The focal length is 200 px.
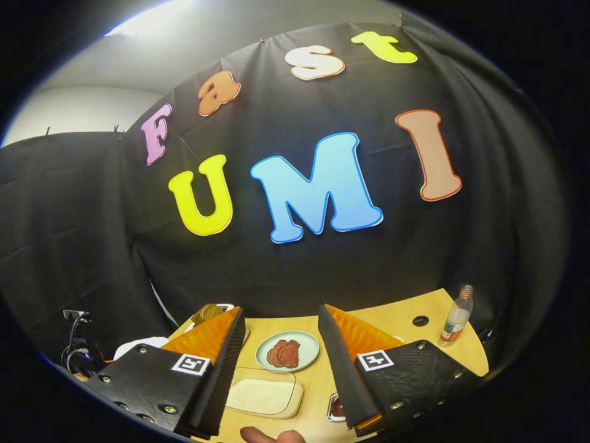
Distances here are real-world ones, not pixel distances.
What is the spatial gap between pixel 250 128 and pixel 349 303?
732mm

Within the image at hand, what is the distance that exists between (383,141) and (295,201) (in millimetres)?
318

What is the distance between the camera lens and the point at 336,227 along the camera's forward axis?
1.767 ft

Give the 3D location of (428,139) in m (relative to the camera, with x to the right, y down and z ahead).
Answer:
(0.375, -0.255, 0.406)

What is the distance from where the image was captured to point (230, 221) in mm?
640

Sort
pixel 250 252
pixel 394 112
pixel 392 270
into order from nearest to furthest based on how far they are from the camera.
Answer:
pixel 394 112, pixel 392 270, pixel 250 252

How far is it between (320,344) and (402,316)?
0.274m

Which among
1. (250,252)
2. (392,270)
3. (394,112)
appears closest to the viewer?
(394,112)

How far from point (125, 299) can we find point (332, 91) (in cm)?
151.1

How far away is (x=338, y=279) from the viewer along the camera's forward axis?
579 millimetres

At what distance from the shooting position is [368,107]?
444 mm

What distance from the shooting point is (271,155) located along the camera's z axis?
556 mm

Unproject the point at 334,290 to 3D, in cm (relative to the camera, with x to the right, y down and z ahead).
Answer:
(13.0, 25.0, 59.3)

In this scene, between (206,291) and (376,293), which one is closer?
(376,293)

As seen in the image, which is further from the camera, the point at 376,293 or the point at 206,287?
the point at 206,287

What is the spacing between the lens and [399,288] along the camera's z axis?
1.755ft

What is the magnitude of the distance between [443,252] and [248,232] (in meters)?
0.635

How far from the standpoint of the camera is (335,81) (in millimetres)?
452

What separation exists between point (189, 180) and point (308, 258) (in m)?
0.537

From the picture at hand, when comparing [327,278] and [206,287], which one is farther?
[206,287]

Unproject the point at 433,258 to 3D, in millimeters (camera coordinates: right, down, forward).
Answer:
(428, 124, 482)

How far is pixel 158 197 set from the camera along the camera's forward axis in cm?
70.6

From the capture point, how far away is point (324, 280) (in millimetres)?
594
